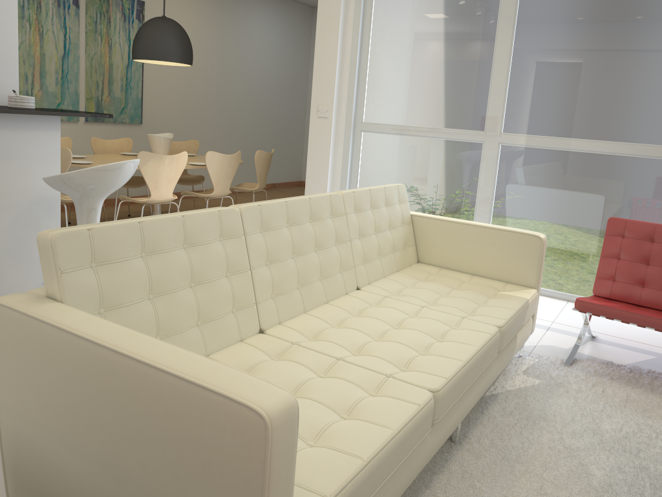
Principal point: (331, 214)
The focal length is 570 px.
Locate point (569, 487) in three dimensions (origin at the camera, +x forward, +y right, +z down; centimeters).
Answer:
(212, 88, 101)

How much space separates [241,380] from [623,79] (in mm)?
4056

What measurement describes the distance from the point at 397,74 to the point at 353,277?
2803 millimetres

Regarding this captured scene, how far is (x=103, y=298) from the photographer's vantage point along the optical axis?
65.6 inches

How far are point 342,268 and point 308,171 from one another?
9.31 feet

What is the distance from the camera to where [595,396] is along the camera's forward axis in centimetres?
290

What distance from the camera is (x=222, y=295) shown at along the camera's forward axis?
2070 mm

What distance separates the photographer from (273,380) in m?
1.85

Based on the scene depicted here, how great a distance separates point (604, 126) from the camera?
4307 millimetres

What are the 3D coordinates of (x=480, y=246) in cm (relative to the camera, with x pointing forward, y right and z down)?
(334, 87, 19)

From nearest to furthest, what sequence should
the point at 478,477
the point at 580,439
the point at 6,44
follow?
1. the point at 478,477
2. the point at 580,439
3. the point at 6,44

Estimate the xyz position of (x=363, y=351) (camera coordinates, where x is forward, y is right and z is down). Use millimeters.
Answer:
(2161, 123, 517)

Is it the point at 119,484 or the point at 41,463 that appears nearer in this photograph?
the point at 119,484

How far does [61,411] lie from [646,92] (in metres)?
4.24

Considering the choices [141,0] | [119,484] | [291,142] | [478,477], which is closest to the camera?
[119,484]

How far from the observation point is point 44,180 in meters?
2.71

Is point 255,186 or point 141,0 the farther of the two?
point 141,0

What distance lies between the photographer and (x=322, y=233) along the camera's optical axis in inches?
106

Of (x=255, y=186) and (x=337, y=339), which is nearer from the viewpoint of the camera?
(x=337, y=339)

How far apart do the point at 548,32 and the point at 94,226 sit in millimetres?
3930

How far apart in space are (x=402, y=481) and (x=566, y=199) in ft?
11.0

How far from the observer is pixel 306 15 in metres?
10.0

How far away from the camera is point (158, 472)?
1.25 meters
